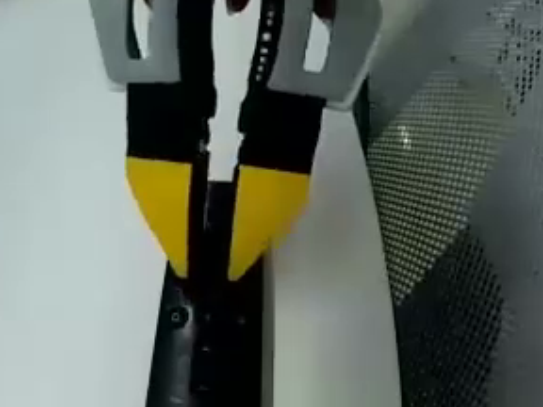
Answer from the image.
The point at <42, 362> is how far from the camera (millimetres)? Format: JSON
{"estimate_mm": 128}
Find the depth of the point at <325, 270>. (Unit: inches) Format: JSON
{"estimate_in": 6.9}
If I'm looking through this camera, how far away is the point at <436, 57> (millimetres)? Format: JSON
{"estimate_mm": 228}
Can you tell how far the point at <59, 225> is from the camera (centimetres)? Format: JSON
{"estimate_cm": 17.2}
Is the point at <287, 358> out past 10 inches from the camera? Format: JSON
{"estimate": false}
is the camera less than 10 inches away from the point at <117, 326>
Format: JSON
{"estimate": true}
